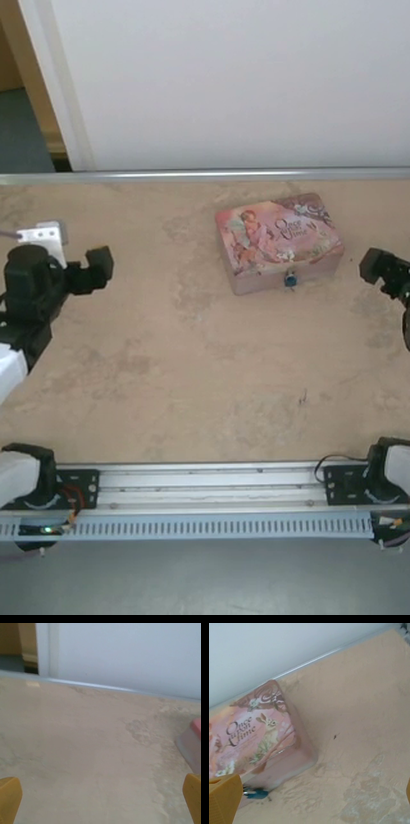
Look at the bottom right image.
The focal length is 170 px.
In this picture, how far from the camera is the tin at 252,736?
About 10.6 inches from the camera.

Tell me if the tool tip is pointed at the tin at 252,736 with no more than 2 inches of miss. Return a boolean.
false

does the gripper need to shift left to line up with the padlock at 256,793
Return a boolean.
true

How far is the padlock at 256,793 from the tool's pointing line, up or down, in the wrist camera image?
Moving 6.0 inches down aligns it.

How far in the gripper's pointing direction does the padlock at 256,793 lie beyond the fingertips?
4.7 inches forward.

